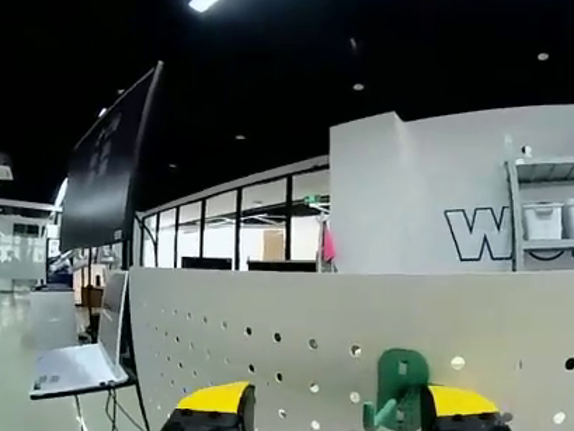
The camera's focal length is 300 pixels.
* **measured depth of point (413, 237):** 2.47 m
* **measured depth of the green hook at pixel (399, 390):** 0.11 m
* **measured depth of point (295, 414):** 0.15 m
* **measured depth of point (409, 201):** 2.51 m
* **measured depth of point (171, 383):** 0.25 m
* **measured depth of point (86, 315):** 3.28 m
